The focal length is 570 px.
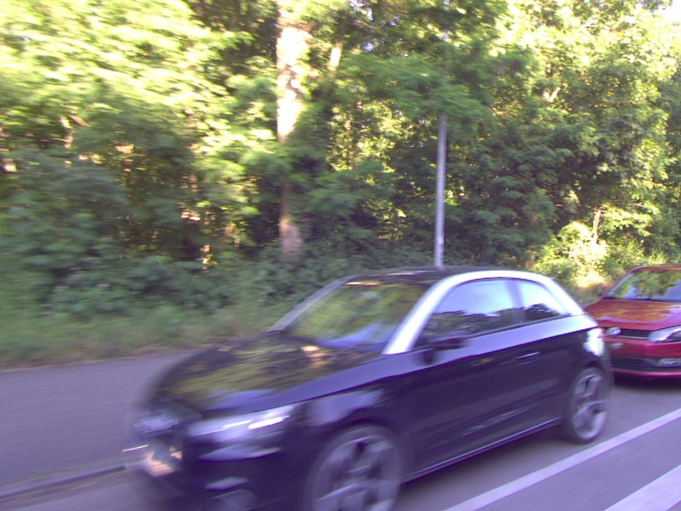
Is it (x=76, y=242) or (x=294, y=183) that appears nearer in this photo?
(x=76, y=242)

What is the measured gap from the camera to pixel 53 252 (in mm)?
9020

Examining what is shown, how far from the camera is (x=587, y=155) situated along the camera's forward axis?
657 inches

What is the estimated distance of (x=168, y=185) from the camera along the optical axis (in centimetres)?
1013

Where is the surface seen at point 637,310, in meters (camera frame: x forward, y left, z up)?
(6.37, -3.50, -0.63)

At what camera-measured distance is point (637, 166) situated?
15747mm

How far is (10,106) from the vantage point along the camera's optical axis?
1043 centimetres

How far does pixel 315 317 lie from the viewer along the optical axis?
161 inches

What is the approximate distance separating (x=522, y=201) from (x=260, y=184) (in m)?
9.29

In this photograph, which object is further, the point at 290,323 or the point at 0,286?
the point at 0,286

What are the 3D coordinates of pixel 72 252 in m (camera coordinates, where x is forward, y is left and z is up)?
(9.06, 4.05, 0.04)

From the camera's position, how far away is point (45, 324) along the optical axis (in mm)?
7616

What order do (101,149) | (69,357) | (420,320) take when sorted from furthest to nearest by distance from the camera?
(101,149) > (69,357) > (420,320)

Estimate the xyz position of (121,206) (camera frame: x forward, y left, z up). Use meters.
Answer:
(9.79, 3.61, 0.78)

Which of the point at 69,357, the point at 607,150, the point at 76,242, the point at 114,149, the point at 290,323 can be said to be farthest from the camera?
the point at 607,150

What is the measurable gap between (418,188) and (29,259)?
11.9 m

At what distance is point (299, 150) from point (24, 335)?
5.00 meters

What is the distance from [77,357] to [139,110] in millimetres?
3974

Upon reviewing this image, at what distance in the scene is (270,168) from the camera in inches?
381

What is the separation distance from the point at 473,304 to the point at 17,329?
5.60 m

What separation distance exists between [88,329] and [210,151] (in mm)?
4444

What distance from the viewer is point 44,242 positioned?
349 inches
